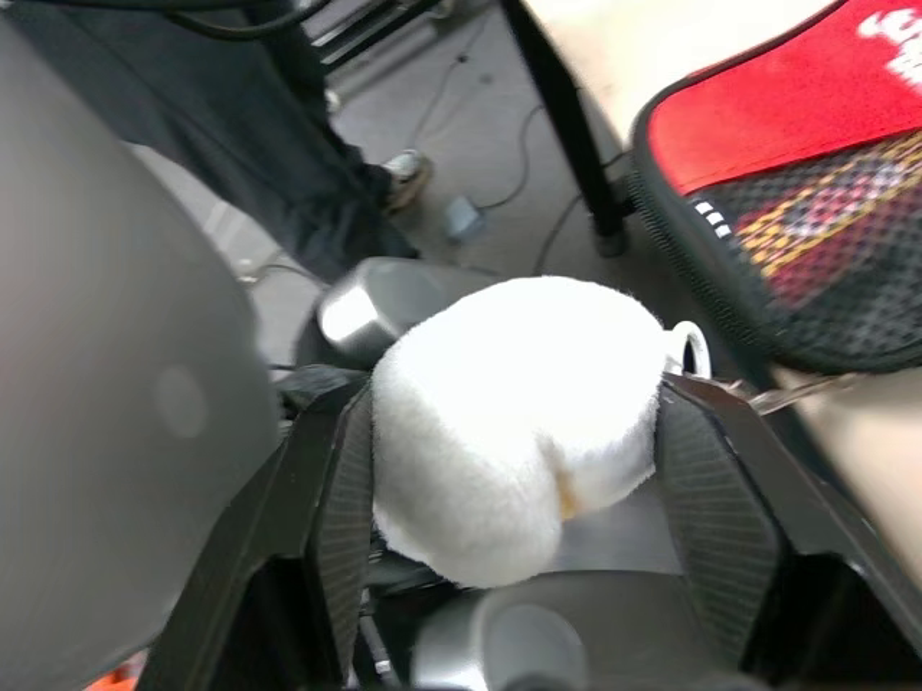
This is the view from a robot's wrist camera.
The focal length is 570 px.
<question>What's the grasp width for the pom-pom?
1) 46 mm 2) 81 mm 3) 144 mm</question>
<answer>1</answer>
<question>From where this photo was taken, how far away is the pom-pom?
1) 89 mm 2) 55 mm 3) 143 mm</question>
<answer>1</answer>
